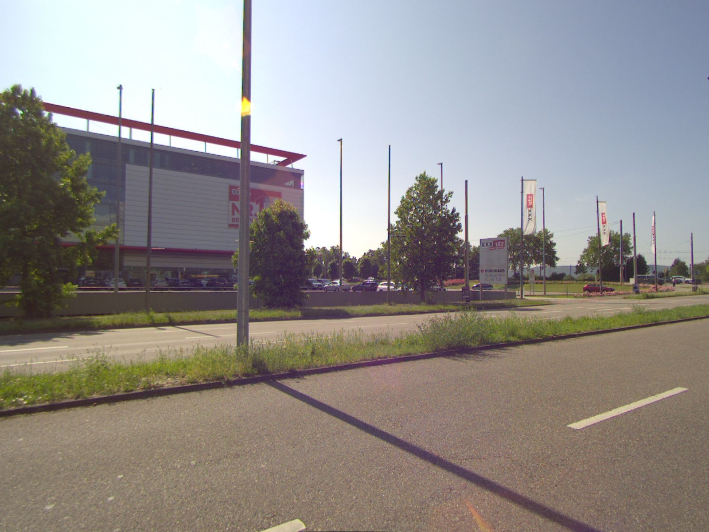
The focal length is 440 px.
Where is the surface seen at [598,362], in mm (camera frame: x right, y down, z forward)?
(4091, 1559, 7347)

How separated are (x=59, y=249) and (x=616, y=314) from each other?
23906mm

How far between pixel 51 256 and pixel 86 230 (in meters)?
2.31

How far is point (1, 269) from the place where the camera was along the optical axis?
20.7 m

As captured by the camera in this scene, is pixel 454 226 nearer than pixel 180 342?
No

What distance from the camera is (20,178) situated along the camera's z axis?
64.6 ft

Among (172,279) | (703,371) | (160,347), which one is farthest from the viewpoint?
(172,279)

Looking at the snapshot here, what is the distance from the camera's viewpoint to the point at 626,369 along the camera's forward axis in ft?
22.7

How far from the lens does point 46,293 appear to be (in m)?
21.2

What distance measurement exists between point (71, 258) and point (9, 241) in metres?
3.65

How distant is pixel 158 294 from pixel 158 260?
53931 mm

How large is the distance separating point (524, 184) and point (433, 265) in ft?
49.5

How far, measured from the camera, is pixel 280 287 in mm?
27150

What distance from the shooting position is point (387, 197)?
3223cm

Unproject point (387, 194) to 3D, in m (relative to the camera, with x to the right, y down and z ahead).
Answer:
(2.45, -5.08, 32.29)

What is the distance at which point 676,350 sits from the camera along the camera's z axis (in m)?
8.66

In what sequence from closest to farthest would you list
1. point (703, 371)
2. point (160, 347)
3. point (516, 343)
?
point (703, 371) → point (516, 343) → point (160, 347)

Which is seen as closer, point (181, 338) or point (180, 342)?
point (180, 342)

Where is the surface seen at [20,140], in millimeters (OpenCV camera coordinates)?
(-15299, -5541, 19830)

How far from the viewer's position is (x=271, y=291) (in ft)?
89.8

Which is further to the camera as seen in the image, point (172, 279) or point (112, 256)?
point (172, 279)

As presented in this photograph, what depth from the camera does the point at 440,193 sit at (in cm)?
3507

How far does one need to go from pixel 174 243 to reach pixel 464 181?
60.3 meters
